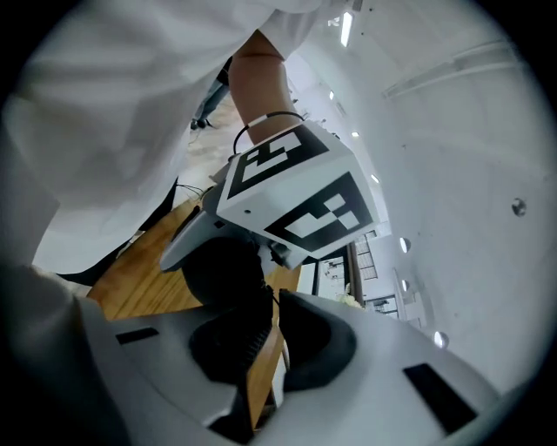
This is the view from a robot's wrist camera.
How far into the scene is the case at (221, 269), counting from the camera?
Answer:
Measured from the camera, the case at (221, 269) is 12.1 cm away.
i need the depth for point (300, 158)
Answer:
Point (300, 158) has a depth from the camera of 7.0 cm.
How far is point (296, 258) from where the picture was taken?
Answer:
From where the picture was taken, point (296, 258) is about 11.7 cm away.
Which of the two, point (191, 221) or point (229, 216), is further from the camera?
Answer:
In this photo, of point (191, 221) and point (229, 216), the more distant one is point (191, 221).
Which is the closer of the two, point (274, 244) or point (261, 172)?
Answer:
From the camera's viewpoint, the closer of point (274, 244) and point (261, 172) is point (261, 172).
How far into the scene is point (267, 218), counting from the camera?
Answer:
From the viewpoint of this photo, point (267, 218) is 8.1 cm away.
